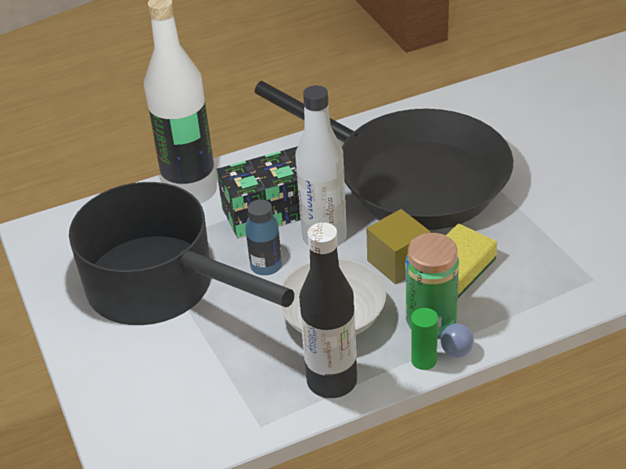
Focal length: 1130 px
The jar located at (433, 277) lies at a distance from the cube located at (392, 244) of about 0.12 m.
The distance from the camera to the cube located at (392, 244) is 1.41 m.
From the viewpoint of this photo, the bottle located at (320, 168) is 1.40 m away.
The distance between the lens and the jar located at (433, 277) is 1.30 m.
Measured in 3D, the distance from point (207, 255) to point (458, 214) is 0.33 m.
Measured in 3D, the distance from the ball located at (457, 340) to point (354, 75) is 2.14 m.
